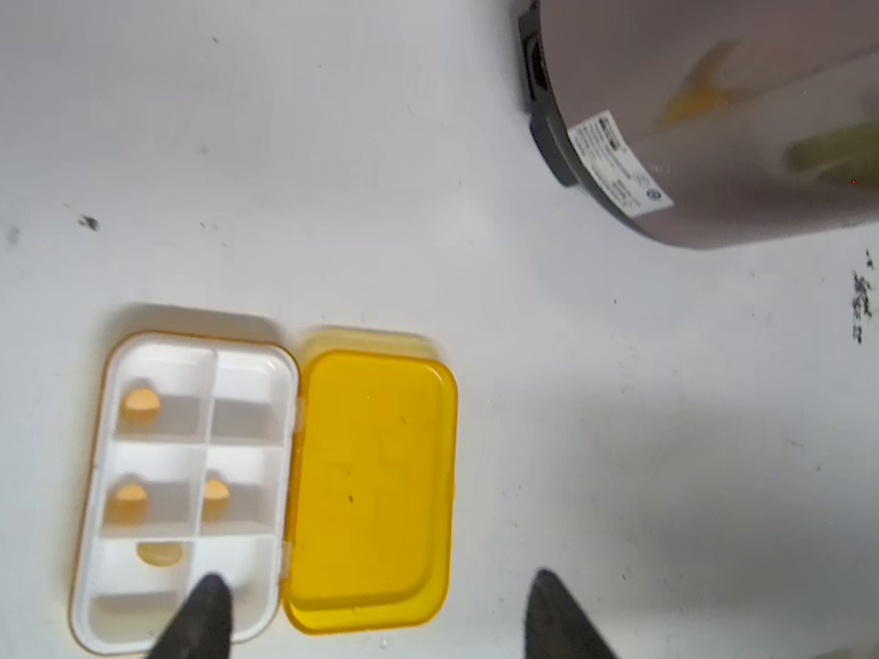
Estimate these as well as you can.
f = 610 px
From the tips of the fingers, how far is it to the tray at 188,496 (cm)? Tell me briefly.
14.4 cm from the fingertips.
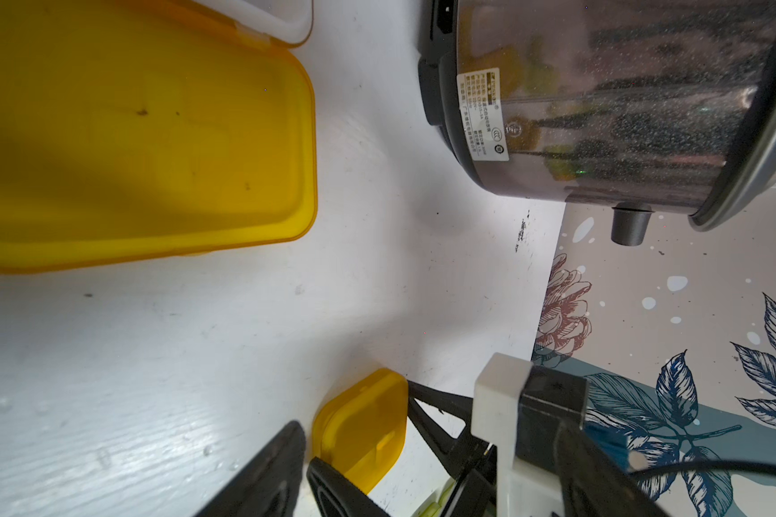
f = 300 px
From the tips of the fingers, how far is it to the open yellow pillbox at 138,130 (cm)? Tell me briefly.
12.7 cm from the fingertips.
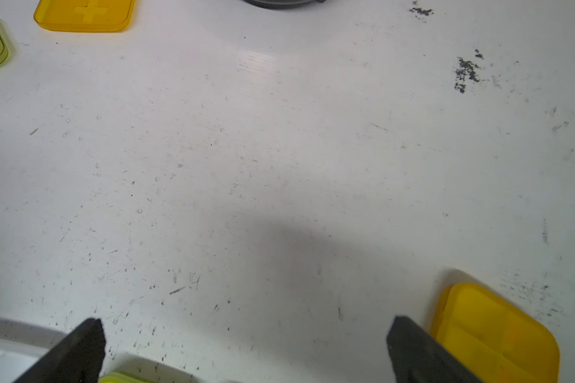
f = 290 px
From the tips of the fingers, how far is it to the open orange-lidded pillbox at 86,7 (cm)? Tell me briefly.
36.7 cm from the fingertips.
